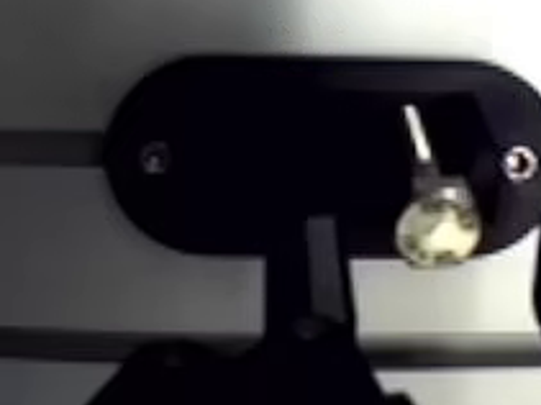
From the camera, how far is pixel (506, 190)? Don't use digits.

twenty-two centimetres

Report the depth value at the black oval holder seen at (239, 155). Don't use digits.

twenty-one centimetres

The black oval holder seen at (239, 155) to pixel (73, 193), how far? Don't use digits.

four centimetres

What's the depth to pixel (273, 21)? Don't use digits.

twenty-two centimetres

